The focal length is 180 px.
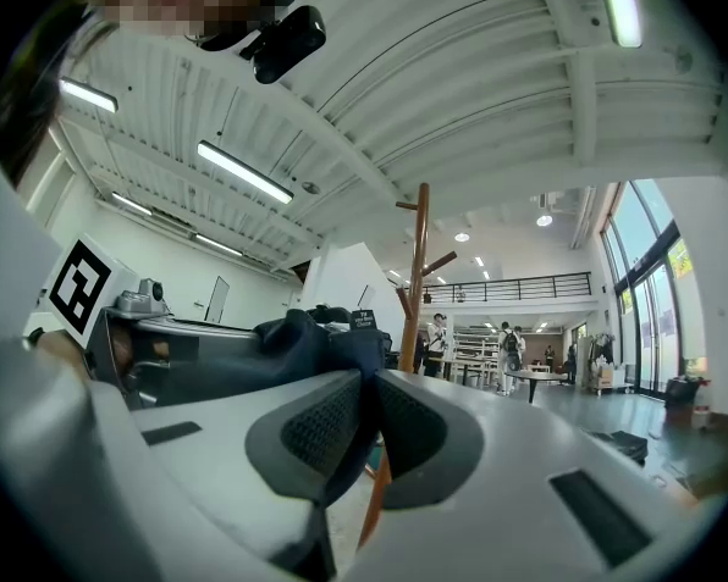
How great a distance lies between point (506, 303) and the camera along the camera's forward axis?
5.523 metres

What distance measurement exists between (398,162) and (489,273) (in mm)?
6637

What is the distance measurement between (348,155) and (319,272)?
6.638 ft

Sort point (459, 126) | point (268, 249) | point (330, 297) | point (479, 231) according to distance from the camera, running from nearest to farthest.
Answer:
point (459, 126) < point (330, 297) < point (268, 249) < point (479, 231)

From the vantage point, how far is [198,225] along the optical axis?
11.445ft

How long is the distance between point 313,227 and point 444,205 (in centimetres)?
229.9

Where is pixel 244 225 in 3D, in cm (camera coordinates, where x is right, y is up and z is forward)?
(-259.4, 141.9, 348.9)

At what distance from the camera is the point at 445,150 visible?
137.5cm

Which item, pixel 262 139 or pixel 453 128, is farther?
pixel 262 139

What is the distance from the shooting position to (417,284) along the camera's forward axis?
0.437m

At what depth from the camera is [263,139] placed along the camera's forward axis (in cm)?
150.1

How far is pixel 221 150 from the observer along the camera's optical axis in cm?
131.9

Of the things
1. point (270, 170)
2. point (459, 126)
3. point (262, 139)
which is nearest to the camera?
point (459, 126)

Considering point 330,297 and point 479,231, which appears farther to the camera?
point 479,231

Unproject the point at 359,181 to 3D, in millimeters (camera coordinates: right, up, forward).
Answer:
(-54, 1302, 1987)

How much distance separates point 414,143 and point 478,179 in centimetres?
75.3

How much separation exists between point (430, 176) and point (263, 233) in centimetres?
324.3

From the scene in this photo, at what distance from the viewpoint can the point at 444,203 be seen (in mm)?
1816

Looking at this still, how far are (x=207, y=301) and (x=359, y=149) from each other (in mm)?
5564

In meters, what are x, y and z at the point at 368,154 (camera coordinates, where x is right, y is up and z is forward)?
(0.039, 1.377, 1.598)

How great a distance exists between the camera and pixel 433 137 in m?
1.278

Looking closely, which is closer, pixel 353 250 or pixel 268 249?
pixel 353 250

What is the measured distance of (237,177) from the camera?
2.100 metres
